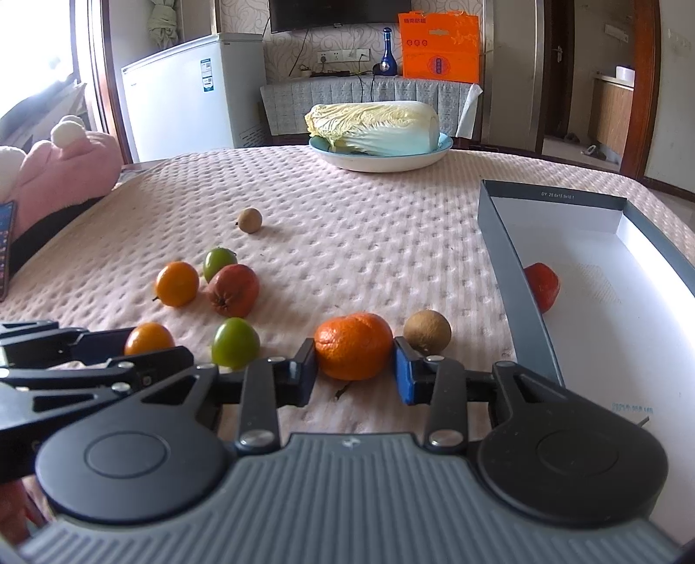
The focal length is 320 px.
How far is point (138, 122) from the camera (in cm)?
161.4
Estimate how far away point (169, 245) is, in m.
0.284
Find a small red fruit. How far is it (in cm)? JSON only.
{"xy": [544, 283], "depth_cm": 17.0}
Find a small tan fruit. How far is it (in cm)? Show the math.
Pixel: (428, 329)
Edges: (411, 315), (444, 348)
Span in the image = √((444 - 411)² + (348 - 315)²) = 47 px
True span ≈ 2.5 cm
Distance from the camera = focal length × true span / span in the image = 320 × 2.5 / 47 = 17.0 cm
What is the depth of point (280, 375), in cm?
9.5
